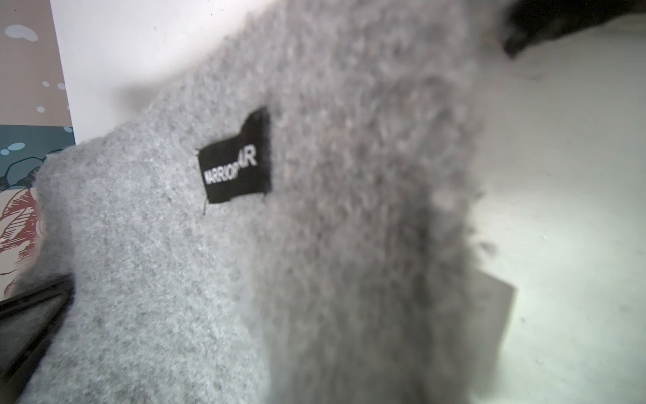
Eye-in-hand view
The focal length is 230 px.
1. What distance separates the surface at x=484, y=237 from the camera? Tell me briefly.
I'd say 0.129 meters.
2. How far back from the lens is the surface at x=324, y=345? Tell me briefly.
0.176 meters from the camera.
3. depth of the surface at x=516, y=321
Tell me briefly.
Looks like 0.130 meters.
4. What is the depth value of the surface at x=168, y=74? Tell me briefly.
0.201 meters.
5. From the camera, how far is the surface at x=94, y=66? Tell me briefly.
That's 0.254 meters.
6. What's the range from the camera to the surface at x=203, y=44? Tell me briefly.
0.177 meters, roughly.
7. Please tell me the depth of the surface at x=581, y=326 as seen from the camera. Tell me briefly.
Around 0.117 meters.
